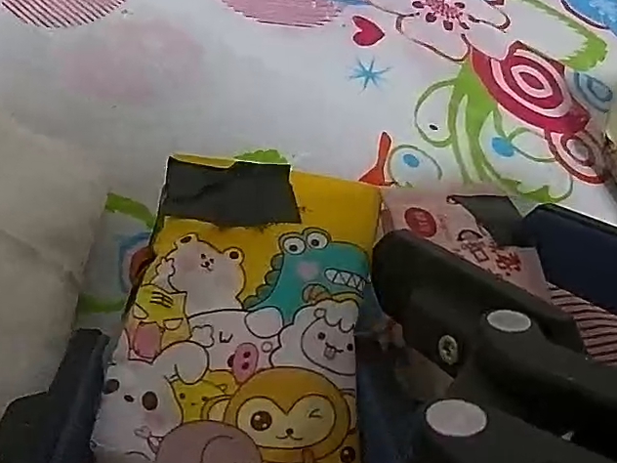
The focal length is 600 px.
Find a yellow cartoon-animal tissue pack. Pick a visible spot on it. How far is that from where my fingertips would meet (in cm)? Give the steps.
Where the fingertips would meet: at (219, 347), depth ≈ 13.1 cm
Yellow cartoon-animal tissue pack: at (250, 339), depth ≈ 11.3 cm
Ahead = object depth - fingertip depth = 11.3 - 13.1 = -1.8 cm
Right of the fingertips ≈ 0.6 cm
Down from the fingertips ≈ -0.6 cm
Distance = √(ahead² + right² + down²) = √((-1.8)² + 0.6² + (-0.6)²) = 2.0 cm
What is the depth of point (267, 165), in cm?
14.0
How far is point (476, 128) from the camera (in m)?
0.201
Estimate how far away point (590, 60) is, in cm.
24.3
